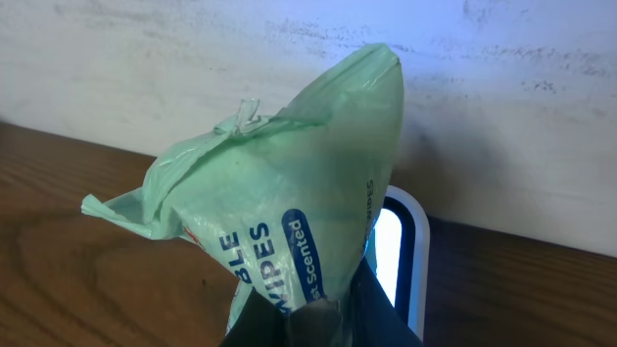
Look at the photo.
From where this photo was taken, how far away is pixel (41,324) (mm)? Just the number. 224
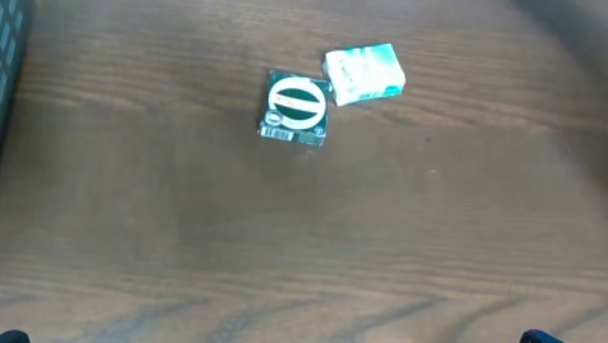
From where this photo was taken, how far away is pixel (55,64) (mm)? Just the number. 471
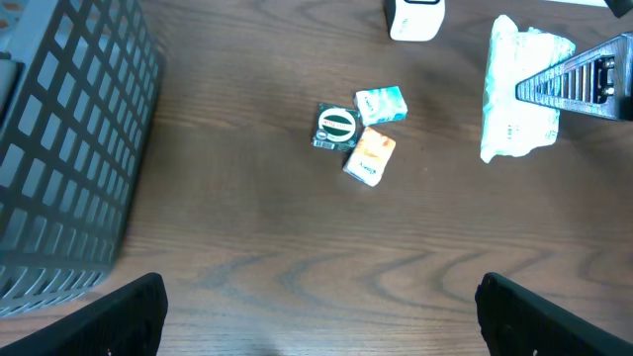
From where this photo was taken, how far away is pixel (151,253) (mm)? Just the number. 408
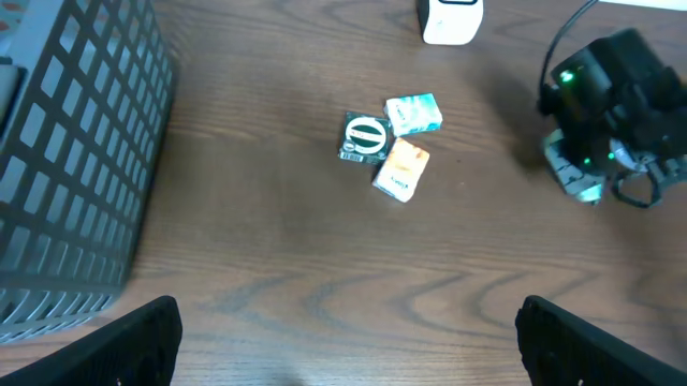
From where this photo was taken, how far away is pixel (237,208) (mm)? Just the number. 446
